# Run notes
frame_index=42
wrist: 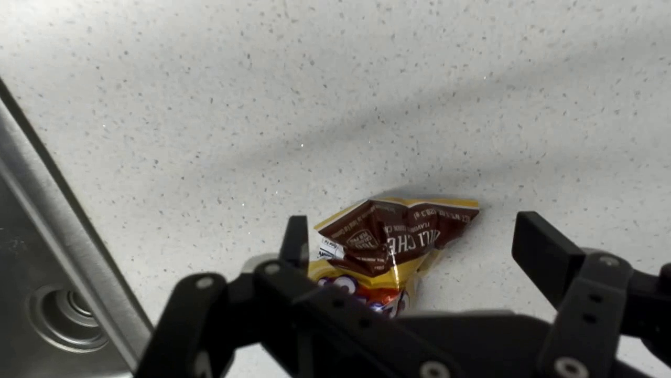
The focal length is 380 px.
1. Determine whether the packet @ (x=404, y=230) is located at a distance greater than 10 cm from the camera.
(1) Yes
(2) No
1
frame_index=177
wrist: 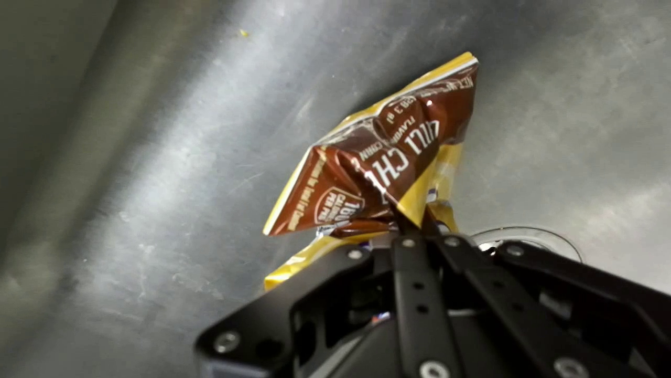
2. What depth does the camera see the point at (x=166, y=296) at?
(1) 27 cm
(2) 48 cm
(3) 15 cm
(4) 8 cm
1
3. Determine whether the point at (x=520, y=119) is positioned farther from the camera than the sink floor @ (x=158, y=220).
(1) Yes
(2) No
2
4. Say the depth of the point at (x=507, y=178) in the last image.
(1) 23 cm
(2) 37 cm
1
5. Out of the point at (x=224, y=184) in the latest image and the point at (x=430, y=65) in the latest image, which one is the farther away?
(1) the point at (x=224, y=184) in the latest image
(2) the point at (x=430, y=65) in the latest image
1
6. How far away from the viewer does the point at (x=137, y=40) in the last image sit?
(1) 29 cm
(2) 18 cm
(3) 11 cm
2
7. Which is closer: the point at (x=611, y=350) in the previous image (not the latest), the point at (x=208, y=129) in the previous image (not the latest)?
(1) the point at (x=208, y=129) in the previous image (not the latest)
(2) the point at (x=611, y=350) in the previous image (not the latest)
2
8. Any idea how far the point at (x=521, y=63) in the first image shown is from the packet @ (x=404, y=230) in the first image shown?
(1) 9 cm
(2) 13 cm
2
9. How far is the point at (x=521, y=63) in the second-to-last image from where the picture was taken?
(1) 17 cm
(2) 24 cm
2
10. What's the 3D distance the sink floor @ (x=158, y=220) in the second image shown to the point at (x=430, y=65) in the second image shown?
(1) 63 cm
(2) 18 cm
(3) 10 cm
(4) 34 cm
2
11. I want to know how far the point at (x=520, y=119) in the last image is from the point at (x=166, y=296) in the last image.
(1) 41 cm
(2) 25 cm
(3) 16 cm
2
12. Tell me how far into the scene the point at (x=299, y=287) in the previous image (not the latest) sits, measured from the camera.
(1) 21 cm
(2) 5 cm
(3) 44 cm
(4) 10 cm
4
